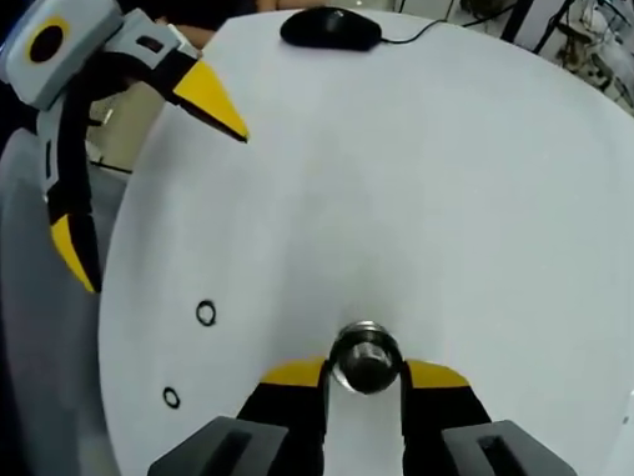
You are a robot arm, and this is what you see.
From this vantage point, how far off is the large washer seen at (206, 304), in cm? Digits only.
17.5
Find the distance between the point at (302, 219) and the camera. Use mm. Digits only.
181
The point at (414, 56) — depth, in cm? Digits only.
21.4
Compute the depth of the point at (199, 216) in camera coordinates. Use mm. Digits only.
194
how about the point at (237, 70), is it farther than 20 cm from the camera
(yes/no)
yes
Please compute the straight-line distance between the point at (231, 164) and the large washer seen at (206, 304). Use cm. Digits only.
10.9
